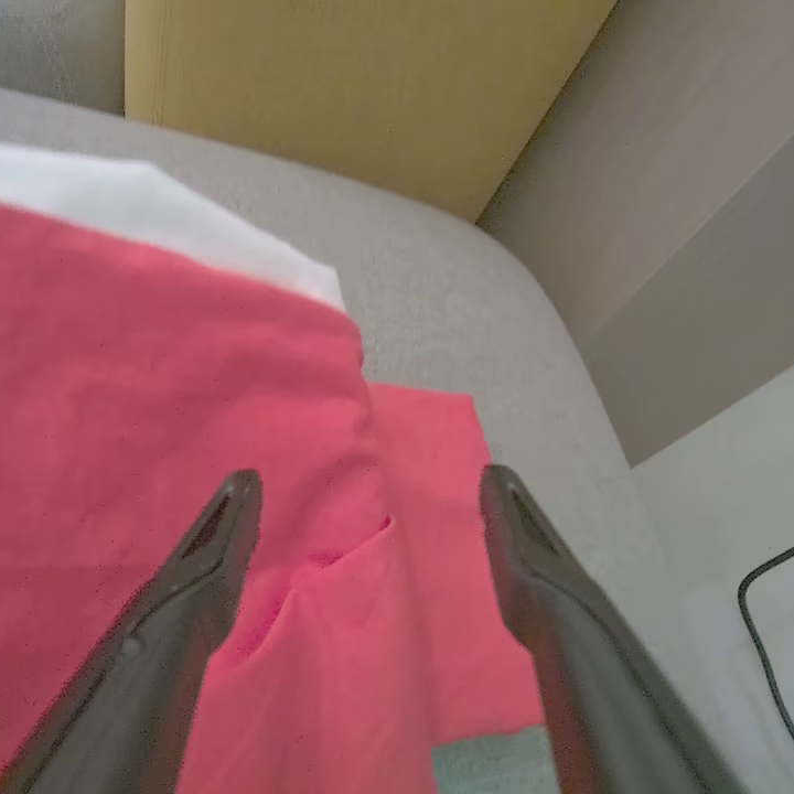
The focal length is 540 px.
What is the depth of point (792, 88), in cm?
27.8
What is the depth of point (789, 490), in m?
0.477
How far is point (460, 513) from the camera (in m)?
0.181
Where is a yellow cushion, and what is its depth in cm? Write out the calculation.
Location: (387, 89)
Opposite edges: (127, 109), (546, 109)
Size in the image = 546 - 127 = 419 px
Actual size ≈ 31.2 cm
Depth = focal length · actual size / size in the image = 540 · 31.2 / 419 = 40.2 cm
